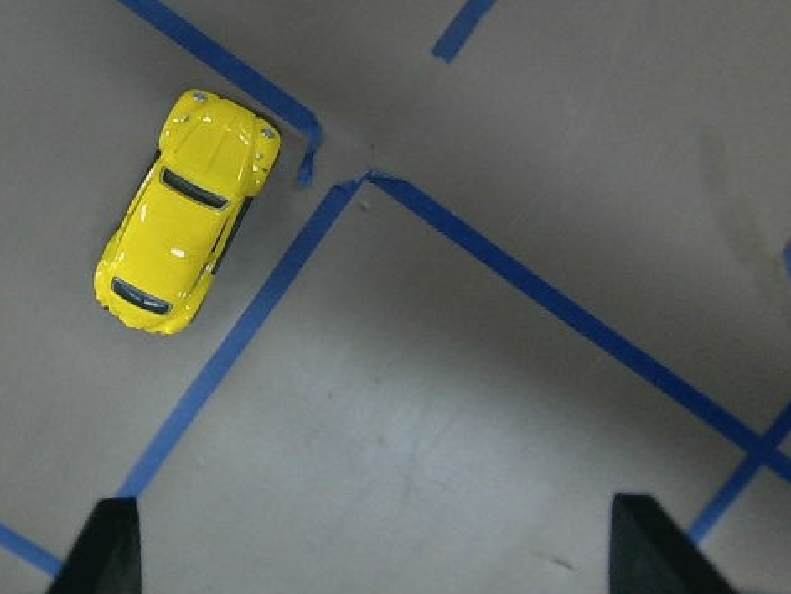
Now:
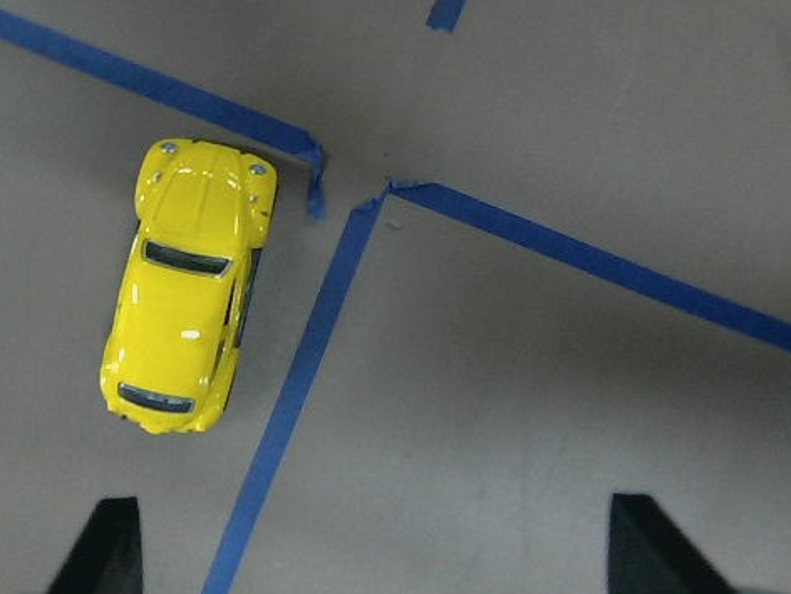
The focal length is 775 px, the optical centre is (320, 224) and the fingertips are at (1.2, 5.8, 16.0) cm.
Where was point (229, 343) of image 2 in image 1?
[209, 268]
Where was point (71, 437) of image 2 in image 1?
[57, 314]
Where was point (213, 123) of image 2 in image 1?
[239, 86]
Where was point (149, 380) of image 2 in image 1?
[139, 281]
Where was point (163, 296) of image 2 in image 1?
[168, 216]
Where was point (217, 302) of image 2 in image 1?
[211, 231]
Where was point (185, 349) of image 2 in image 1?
[173, 264]
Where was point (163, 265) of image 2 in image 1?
[174, 191]
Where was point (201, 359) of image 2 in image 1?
[186, 275]
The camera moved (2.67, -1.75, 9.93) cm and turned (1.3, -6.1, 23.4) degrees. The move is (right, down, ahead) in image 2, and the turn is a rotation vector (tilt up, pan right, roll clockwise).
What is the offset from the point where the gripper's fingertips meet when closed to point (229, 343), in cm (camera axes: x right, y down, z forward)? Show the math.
Same point in image 1: (209, 268)
Lens distortion: small
Corrected for the turn = (209, 268) rotated by (-1.3, 6.1, -23.4) degrees = (320, 308)
Disparity in x = 320 - 229 = 91 px
Pixels from centre = 320 - 320 = 0 px
Depth = (focal length · move right - pixels from centre · move ahead) / disparity = (775 · 2.67 - 0 · 9.93) / 91 = (2069.25 - 0) / 91 = 2069.25 / 91 = 22.7 cm
Right of the camera = (x - centre x) · depth / focal length = (229 - 320) · 22.7 / 775 = -2.7 cm
Down from the camera = (y - centre y) · depth / focal length = (343 - 224) · 22.7 / 775 = 3.5 cm
From the fingertips = (right, down, depth) - fingertips = (-2.7, 3.5, 22.7) - (1.2, 5.8, 16.0) = (-3.9, -2.3, 6.7) cm
Between the fingers? no
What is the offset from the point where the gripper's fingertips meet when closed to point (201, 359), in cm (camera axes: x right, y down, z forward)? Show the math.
Same point in image 1: (186, 275)
Lens distortion: small
Corrected for the turn = (186, 275) rotated by (-1.3, 6.1, -23.4) degrees = (302, 324)
Disparity in x = 302 - 201 = 101 px
Pixels from centre = 302 - 320 = -18 px
Depth = (focal length · move right - pixels from centre · move ahead) / disparity = (775 · 2.67 - (-18) · 9.93) / 101 = (2069.25 - (-178.74)) / 101 = 2247.99 / 101 = 22.3 cm
Right of the camera = (x - centre x) · depth / focal length = (201 - 320) · 22.3 / 775 = -3.4 cm
Down from the camera = (y - centre y) · depth / focal length = (359 - 224) · 22.3 / 775 = 3.9 cm
From the fingertips = (right, down, depth) - fingertips = (-3.4, 3.9, 22.3) - (1.2, 5.8, 16.0) = (-4.6, -1.9, 6.3) cm
Between the fingers? no
